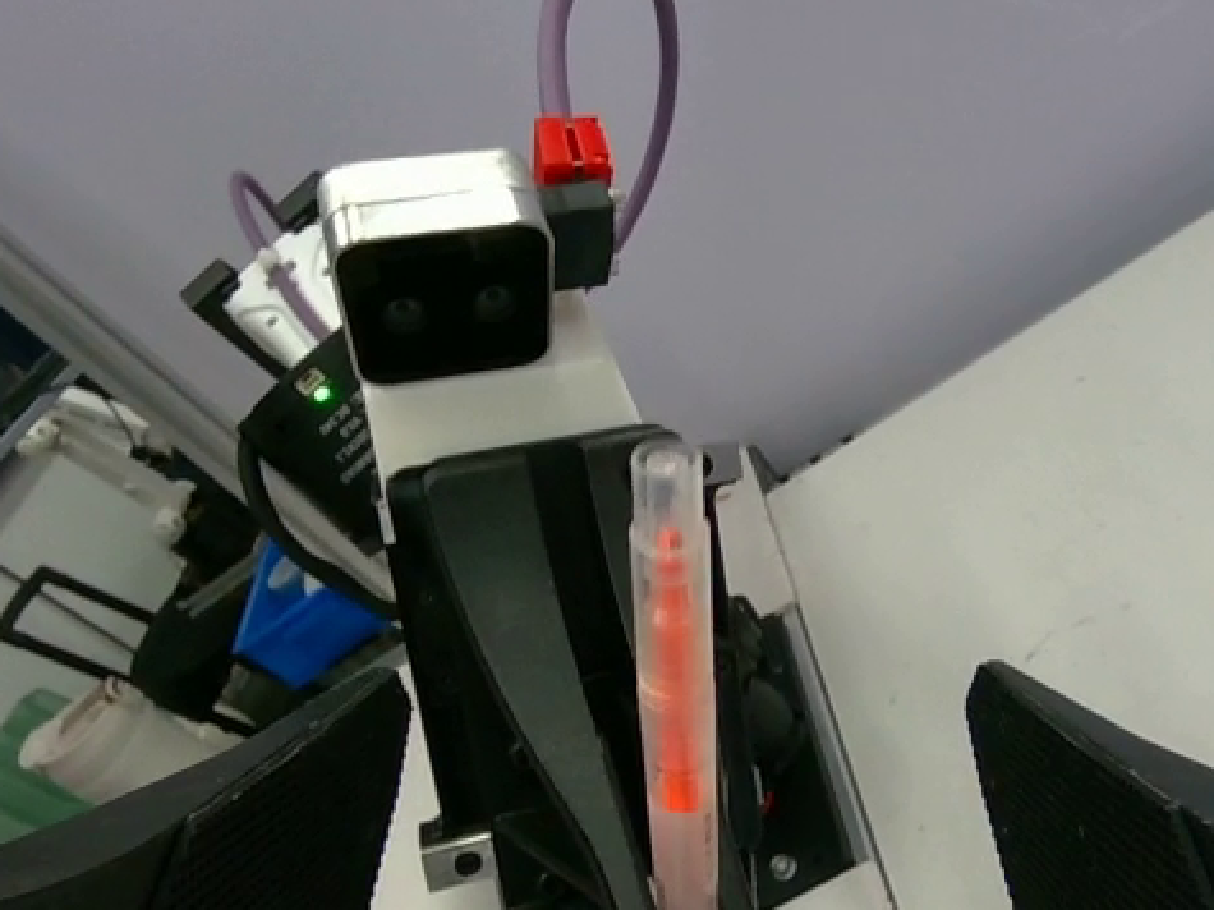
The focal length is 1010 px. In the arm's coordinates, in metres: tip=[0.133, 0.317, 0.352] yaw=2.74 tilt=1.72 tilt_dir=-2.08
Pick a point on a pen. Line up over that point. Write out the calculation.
Pen: at (673, 760)
Going straight down, the gripper lands: below the image
Error right in the image: about -0.006 m
Error up in the image: about -0.011 m (as if seen from straight overhead; perspective puts the point's pixel above the landing spot)
Image right, in the arm's axes = (cos(yaw), sin(yaw)) = (cos(2.74), sin(2.74)) = (-0.920, 0.391)
Image up, in the arm's axes = (-sin(yaw), cos(yaw)) = (-0.391, -0.920)
Move = error right * image right + error up * image up = -0.006 * (-0.920, 0.391) + (-0.011) * (-0.391, -0.920) = (0.010, 0.008) m
New position = tip + move = (0.133, 0.317) + (0.010, 0.008) = (0.143, 0.325) m
Distance to move = sqrt(0.010^2 + 0.008^2) = 0.013 m
Lined up already (within 0.02 m)? 0.013 < 0.02, so yes
